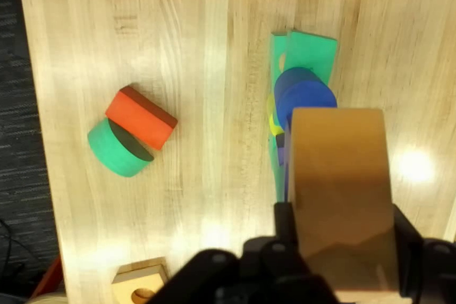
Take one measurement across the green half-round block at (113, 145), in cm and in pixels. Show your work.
Real size ~ 7.5 cm
Endpoints: (95, 127), (139, 171)
Apparent size = sqrt((139 - 95)**2 + (171 - 127)**2) = 62 px
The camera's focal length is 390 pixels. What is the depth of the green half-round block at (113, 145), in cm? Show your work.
Depth = focal length * real size / apparent size = 390 * 7.5 / 62 = 47.2 cm
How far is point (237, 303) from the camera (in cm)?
11.5
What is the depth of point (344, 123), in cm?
16.7
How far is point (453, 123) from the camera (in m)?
0.54
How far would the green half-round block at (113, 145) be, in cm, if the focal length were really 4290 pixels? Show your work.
Depth = focal length * real size / apparent size = 4290 * 7.5 / 62 = 519.0 cm
